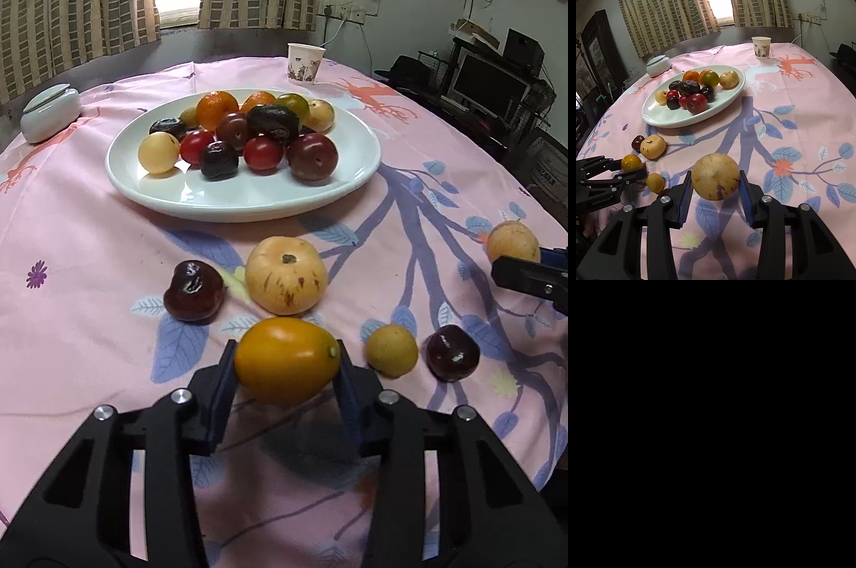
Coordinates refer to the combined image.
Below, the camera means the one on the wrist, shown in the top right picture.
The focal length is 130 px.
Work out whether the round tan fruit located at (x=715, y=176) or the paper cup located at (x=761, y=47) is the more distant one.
the paper cup
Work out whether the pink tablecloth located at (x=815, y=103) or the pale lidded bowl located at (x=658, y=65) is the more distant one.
the pale lidded bowl
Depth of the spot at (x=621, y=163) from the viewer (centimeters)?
17.7 centimeters
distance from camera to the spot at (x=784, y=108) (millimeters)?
199 millimeters
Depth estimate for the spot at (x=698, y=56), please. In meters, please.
0.576 meters
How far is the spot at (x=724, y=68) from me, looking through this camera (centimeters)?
32.5 centimeters
